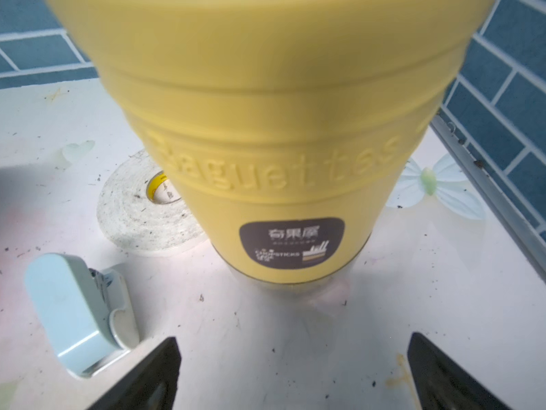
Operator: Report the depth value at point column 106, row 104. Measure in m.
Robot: 0.32
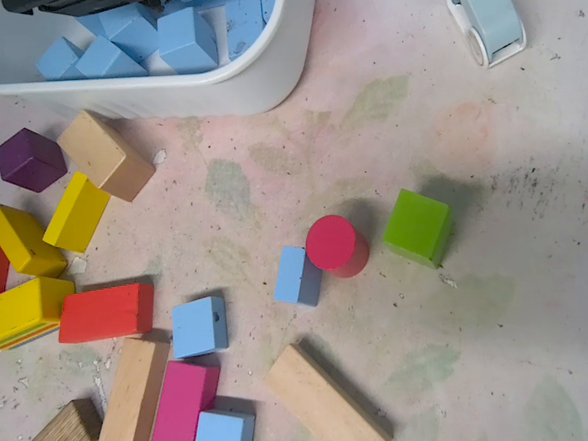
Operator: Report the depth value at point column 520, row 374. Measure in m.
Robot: 0.22
